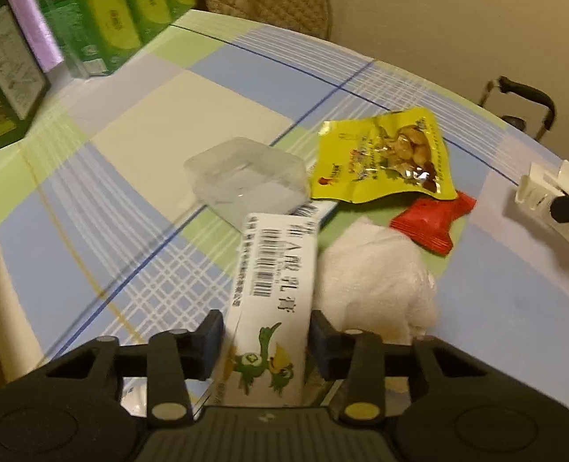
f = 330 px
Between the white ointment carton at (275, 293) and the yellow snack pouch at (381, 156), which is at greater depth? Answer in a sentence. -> Between the white ointment carton at (275, 293) and the yellow snack pouch at (381, 156), the greater distance from the camera belongs to the yellow snack pouch.
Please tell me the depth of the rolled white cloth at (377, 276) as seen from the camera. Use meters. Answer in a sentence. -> The z-distance from the camera to the rolled white cloth at (377, 276) is 0.158 meters.
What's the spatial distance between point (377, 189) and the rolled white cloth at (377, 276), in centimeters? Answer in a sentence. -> distance from point (377, 189) to the rolled white cloth at (377, 276) is roughly 7.3 centimeters
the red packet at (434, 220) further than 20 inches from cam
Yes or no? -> No
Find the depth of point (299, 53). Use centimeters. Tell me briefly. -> Point (299, 53) sits 34.8 centimeters from the camera.
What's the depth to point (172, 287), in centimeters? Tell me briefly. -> Point (172, 287) has a depth from the camera of 20.7 centimeters.
